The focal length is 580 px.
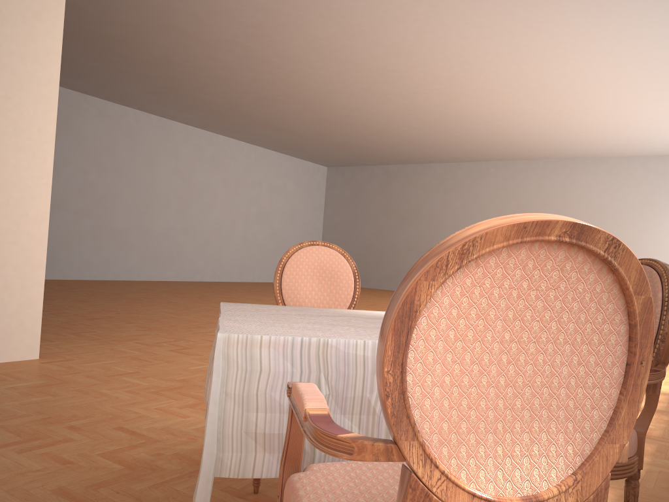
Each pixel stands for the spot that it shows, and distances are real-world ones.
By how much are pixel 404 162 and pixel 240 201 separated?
5237 mm

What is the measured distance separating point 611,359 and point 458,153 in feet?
51.4

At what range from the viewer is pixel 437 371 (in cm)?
76

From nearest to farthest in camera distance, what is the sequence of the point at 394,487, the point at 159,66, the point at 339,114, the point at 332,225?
the point at 394,487, the point at 159,66, the point at 339,114, the point at 332,225

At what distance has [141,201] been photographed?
13.8m

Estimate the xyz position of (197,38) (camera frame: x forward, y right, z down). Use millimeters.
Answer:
(8666, -2047, -3287)

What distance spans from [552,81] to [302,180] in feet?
34.4

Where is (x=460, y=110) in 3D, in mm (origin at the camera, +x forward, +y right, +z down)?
(11546, 2520, -2947)

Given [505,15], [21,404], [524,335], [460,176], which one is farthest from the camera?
[460,176]

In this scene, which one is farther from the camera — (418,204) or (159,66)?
(418,204)

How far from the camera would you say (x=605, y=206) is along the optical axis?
1496 cm

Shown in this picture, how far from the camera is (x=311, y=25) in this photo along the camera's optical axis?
789 centimetres

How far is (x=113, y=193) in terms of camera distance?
13161 millimetres

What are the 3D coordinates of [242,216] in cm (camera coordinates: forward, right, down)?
(1665, -266, -119)

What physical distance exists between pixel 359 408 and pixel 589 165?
1567 cm

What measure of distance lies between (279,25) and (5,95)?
489cm

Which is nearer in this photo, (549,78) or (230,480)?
(230,480)

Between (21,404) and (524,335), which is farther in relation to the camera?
(21,404)

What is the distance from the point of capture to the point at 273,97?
456 inches

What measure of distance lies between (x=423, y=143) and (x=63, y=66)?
847 cm

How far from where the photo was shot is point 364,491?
1.06 meters

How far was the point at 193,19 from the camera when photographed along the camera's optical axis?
7.99m

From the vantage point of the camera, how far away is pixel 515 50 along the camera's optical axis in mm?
8218
